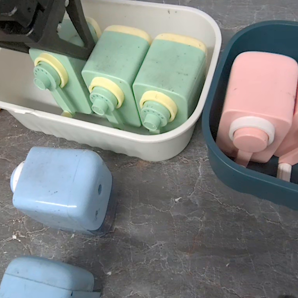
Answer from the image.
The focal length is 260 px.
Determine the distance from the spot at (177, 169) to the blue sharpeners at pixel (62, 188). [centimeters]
Approximately 12.9 cm
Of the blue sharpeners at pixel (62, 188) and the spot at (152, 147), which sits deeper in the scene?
The spot at (152, 147)
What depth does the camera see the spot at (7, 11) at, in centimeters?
Approximately 19.4 cm
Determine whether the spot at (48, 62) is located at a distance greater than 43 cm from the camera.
No
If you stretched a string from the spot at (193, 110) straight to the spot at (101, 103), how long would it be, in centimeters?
Approximately 8.9 cm
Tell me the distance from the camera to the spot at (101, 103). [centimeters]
Approximately 25.6 cm
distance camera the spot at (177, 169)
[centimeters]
Approximately 28.4 cm
